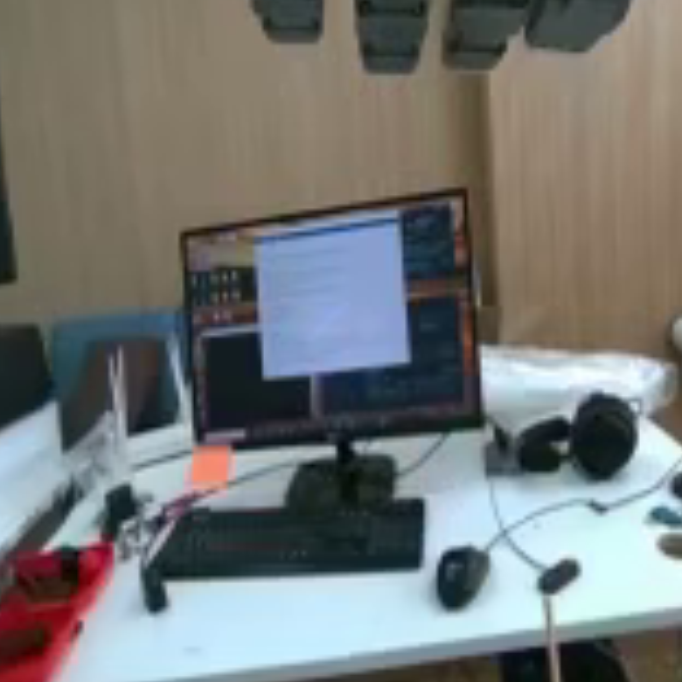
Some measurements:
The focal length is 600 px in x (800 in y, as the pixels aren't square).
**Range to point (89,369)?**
104.1 in

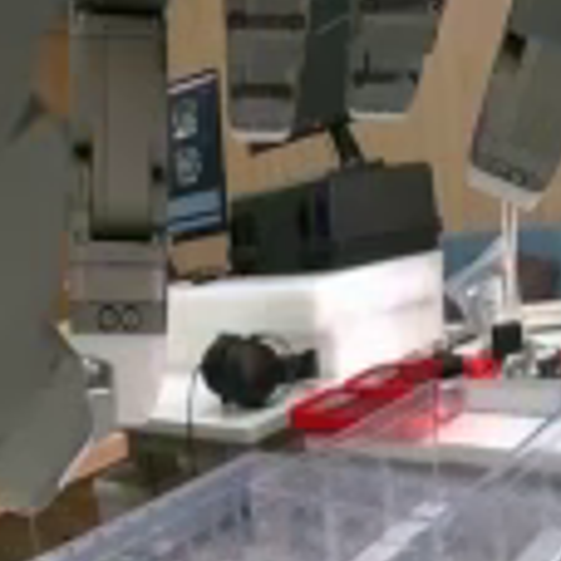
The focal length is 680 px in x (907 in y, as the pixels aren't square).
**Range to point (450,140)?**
118.7 in

